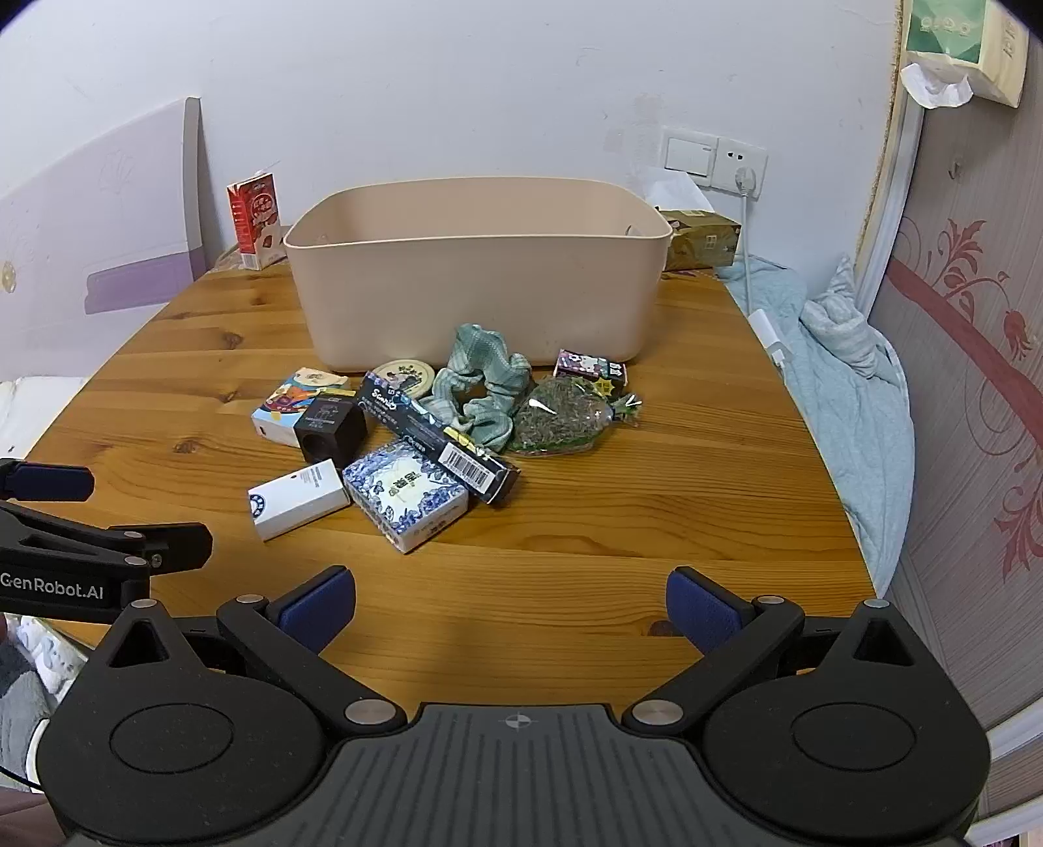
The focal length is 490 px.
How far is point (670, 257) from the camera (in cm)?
55.3
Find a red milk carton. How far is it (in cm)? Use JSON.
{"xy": [255, 222], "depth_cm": 53.3}
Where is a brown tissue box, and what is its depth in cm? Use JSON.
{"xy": [701, 242], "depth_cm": 55.2}
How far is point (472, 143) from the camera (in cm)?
63.8
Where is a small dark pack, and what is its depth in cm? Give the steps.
Pixel: (590, 367)
Endpoints: (556, 363), (626, 384)
Size in pixels = sqrt((626 - 556)^2 + (384 - 363)^2) = 73 px
Physical size: about 5.4 cm
Depth = focal length * physical size / size in pixels = 490 * 5.4 / 73 = 36.2 cm
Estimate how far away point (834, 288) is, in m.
0.672
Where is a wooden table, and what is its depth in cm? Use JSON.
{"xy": [652, 509], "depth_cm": 29.1}
